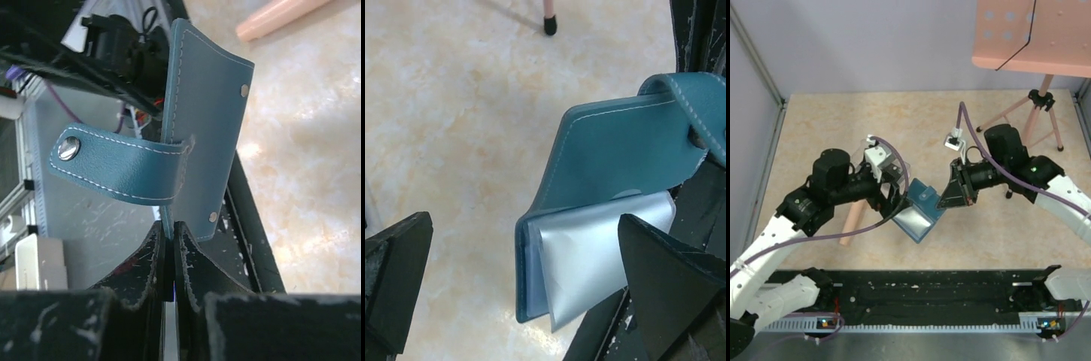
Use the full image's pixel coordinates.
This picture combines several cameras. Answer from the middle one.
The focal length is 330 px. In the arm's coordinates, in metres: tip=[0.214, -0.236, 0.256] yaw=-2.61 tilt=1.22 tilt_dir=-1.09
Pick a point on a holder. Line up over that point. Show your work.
Holder: at (618, 158)
Spot straight below the gripper: (518, 230)
Gap right in the image ≈ 0.041 m
Gap up in the image ≈ 0.027 m
Image right, in the arm's axes = (cos(yaw), sin(yaw)) = (cos(-2.61), sin(-2.61)) = (-0.862, -0.507)
Image up, in the arm's axes = (-sin(yaw), cos(yaw)) = (0.507, -0.862)
Move = gap right × image right + gap up × image up = 0.041 × (-0.862, -0.507) + 0.027 × (0.507, -0.862) = (-0.022, -0.044) m
New position = tip + move = (0.214, -0.236) + (-0.022, -0.044) = (0.192, -0.280) m
Distance to move = √((-0.022)² + (-0.044)²) = 0.049 m
Lined up before the move (within 0.02 m)? 0.049 ≥ 0.02, so no
